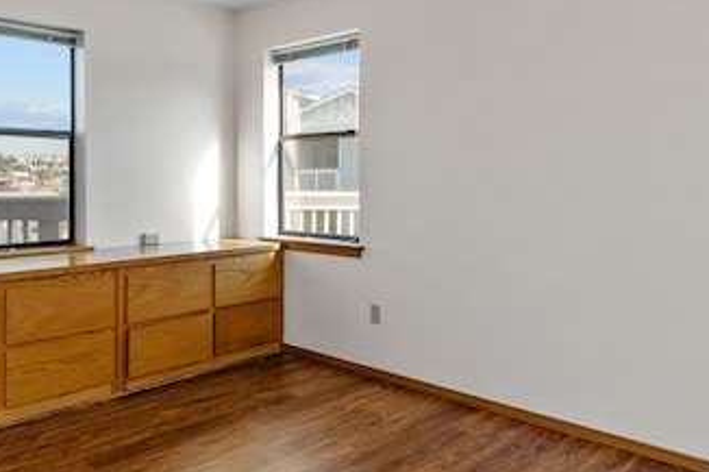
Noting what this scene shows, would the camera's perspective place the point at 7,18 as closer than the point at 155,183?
Yes

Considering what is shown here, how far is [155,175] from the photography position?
14.2ft

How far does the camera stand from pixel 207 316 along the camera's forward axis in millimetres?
4031

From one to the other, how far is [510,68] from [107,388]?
2844 mm

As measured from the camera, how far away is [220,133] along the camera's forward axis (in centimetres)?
477

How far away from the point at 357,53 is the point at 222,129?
4.27 feet

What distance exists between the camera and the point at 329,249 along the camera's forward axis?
428 cm

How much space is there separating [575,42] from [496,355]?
1680 mm

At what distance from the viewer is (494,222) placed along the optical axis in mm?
3552

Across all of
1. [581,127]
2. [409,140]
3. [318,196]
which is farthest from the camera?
[318,196]

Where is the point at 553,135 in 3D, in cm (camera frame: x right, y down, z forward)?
(99, -52, 332)

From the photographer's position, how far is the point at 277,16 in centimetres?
450

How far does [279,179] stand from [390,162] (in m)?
1.15

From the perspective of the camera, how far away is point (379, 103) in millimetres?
3979

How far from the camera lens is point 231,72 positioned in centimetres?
480

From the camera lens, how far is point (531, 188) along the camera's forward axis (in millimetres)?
3408

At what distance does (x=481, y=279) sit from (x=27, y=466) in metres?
2.45

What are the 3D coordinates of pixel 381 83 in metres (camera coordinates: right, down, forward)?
(0.16, -0.97, 3.95)

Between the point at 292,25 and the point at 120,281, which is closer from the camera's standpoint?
the point at 120,281

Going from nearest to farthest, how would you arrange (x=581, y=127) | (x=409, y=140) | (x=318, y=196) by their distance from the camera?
(x=581, y=127)
(x=409, y=140)
(x=318, y=196)

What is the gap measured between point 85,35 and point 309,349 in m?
2.62

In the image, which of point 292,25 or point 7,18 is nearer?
point 7,18

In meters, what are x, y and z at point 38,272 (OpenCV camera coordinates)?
(-1.65, 0.19, 3.10)
